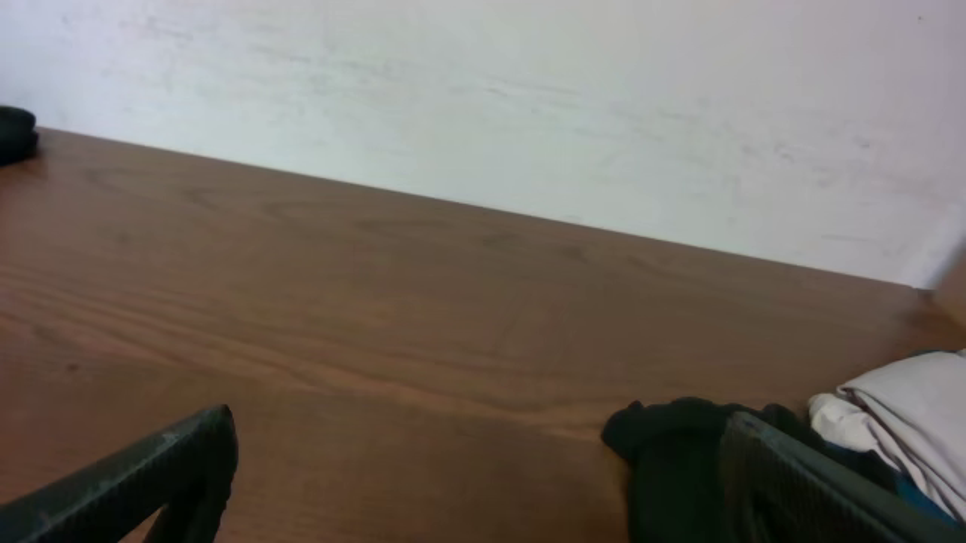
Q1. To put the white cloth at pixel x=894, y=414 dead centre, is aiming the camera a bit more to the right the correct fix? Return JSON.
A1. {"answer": "yes"}

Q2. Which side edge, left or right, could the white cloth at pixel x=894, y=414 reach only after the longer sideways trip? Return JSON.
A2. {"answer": "left"}

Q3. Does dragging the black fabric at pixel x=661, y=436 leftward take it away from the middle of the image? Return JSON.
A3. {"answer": "no"}

